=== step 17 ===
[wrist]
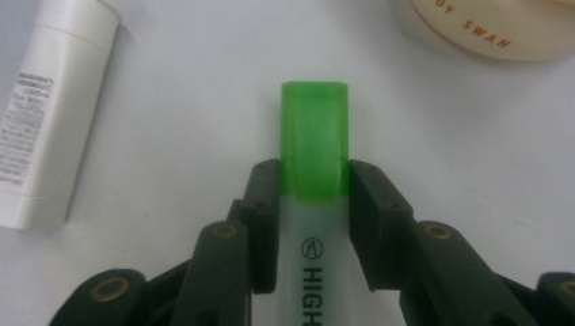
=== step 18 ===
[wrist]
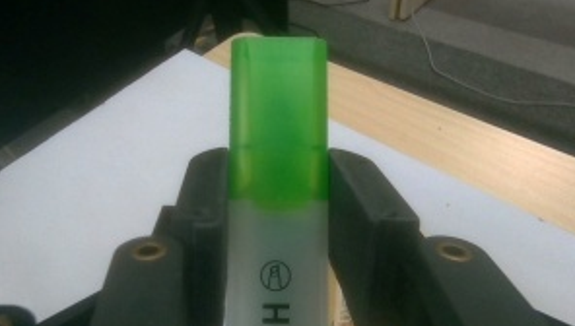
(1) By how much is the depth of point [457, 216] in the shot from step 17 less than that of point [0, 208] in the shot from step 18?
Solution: 23.7 cm
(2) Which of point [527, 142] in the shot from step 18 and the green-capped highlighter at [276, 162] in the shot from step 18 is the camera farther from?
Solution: point [527, 142] in the shot from step 18
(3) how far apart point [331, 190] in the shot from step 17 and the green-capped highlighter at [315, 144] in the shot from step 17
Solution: 1.4 cm
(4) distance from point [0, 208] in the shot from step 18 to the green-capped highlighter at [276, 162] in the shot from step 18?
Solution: 37.6 cm
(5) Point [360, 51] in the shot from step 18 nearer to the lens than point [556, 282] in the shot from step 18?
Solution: no
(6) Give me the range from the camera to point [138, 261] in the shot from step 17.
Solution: 11.4 cm
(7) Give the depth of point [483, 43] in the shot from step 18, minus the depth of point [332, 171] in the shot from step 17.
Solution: 151.9 cm
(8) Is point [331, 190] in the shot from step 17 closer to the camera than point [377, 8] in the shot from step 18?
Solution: yes
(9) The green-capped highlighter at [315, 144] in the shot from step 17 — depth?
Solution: 8.3 cm
